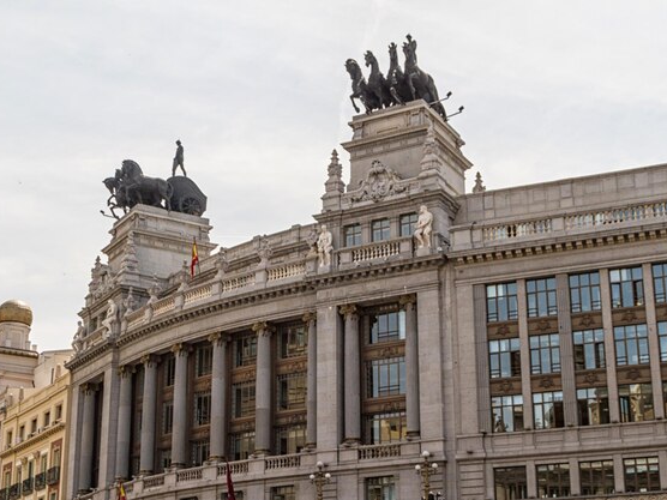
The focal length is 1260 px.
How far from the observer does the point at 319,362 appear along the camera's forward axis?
79371mm

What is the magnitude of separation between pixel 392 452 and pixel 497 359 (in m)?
8.34

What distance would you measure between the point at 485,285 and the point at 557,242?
5.30 m

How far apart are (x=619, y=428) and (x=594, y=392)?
2665 millimetres

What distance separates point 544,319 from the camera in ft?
241

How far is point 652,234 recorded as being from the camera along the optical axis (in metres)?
71.3

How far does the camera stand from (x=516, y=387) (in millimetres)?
72958

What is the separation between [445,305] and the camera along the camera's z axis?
250ft

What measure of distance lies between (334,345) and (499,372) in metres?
11.0

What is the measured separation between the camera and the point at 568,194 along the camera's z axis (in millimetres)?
77612

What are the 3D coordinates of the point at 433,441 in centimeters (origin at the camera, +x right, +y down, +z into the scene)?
(582, 1115, 7317)

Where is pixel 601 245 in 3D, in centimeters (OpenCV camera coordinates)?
(1544, -28, 7262)

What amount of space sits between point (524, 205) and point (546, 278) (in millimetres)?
6368

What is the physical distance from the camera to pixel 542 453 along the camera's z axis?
70.8 m

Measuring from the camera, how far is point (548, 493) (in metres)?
70.5

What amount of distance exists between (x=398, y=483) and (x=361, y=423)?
5.08 meters

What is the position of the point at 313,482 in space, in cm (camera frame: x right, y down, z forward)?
(-120, 1409, 7618)

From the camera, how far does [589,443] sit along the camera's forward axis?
69923mm
